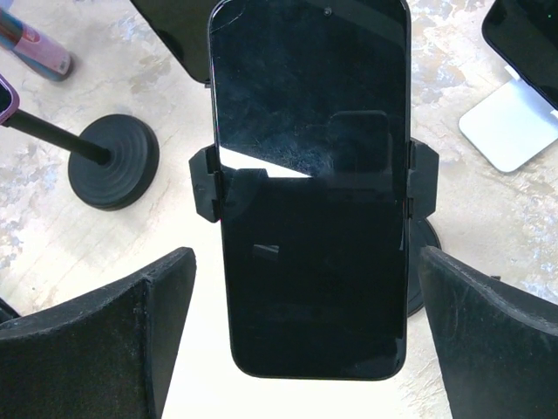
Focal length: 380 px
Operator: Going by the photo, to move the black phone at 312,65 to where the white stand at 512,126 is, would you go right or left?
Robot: right
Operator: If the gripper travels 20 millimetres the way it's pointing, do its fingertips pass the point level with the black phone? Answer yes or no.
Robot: No
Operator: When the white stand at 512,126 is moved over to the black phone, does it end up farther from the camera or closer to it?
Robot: closer
